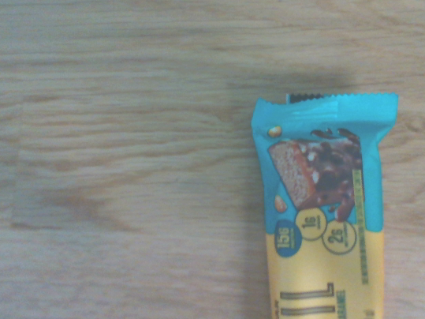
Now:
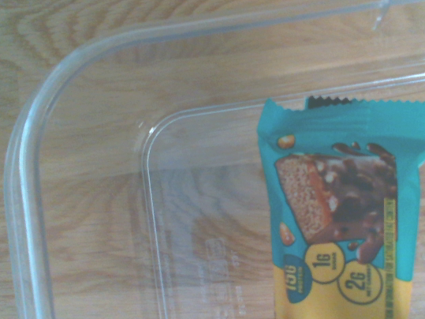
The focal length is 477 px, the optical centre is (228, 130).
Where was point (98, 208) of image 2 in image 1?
out of view
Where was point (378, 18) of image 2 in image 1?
out of view
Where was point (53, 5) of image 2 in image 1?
out of view
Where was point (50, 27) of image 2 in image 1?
out of view
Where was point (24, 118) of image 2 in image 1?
out of view
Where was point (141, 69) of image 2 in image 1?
out of view
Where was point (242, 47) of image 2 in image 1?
out of view
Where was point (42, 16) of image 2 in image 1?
out of view
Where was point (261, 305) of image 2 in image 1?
out of view
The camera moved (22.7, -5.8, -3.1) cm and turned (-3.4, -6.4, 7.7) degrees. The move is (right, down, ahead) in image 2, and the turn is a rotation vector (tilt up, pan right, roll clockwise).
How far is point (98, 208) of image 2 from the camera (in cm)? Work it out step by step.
In image 1: out of view, so can't triangulate
Depth ≈ 21.4 cm
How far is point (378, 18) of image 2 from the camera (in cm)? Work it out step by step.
In image 1: out of view, so can't triangulate
Depth ≈ 20.9 cm
